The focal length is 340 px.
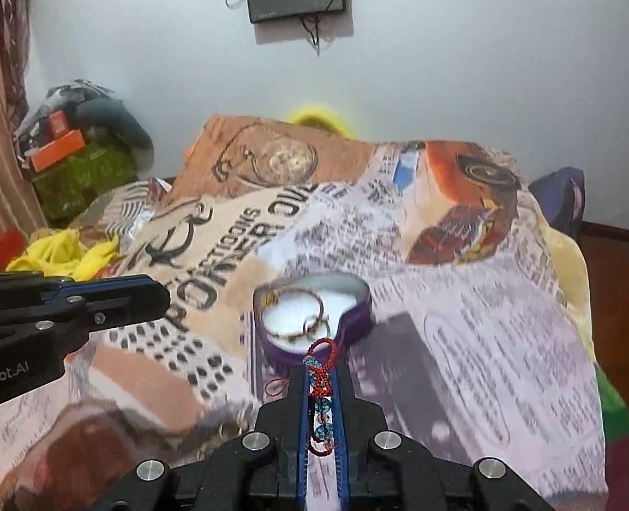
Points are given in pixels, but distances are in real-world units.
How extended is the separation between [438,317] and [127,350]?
26.6 cm

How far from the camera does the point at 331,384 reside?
0.342ft

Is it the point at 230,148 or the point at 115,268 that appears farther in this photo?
the point at 230,148

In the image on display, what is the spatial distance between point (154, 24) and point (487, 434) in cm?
184.5

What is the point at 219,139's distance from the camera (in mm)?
712

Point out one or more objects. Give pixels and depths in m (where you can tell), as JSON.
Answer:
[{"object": "gold bangle", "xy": [294, 313]}, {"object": "newsprint-patterned bedspread", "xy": [487, 346], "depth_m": 0.238}, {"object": "purple heart-shaped tin", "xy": [356, 319], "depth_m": 0.257}, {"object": "red cord bracelet", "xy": [321, 390]}]

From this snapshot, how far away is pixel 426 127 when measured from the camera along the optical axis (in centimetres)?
132.0

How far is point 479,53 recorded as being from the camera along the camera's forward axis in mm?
1069

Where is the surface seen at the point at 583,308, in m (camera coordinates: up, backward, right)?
(-0.065, -0.370, 0.393)

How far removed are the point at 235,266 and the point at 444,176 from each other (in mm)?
464

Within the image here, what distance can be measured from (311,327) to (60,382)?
0.215m

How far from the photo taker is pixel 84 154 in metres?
1.295

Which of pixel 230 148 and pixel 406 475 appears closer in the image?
pixel 406 475

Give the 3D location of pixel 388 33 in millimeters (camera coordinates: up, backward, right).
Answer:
(903, -1121, 293)

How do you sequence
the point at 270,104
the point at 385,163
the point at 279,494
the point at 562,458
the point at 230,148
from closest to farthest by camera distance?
the point at 279,494, the point at 562,458, the point at 230,148, the point at 385,163, the point at 270,104

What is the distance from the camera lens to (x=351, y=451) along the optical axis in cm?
7.2

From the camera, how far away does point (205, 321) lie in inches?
11.70

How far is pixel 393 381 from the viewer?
0.733 ft
